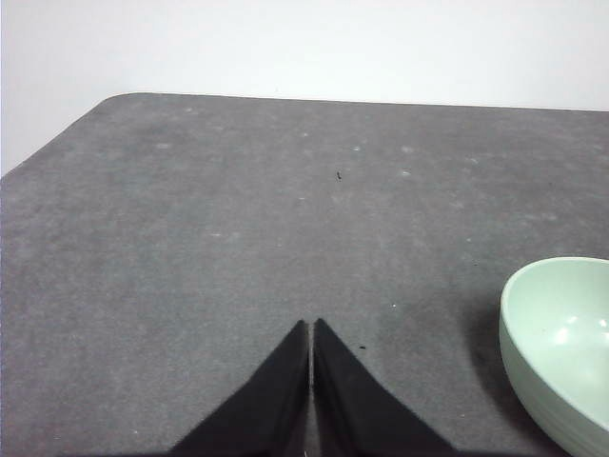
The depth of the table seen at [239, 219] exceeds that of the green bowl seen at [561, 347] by 0.12 m.
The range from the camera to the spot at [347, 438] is 0.07 m.
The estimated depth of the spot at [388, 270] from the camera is 0.34 m.
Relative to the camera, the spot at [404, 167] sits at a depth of 0.51 m.
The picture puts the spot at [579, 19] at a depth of 0.67 m.
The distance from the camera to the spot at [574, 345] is 0.27 m.
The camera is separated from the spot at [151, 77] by 0.68 m.
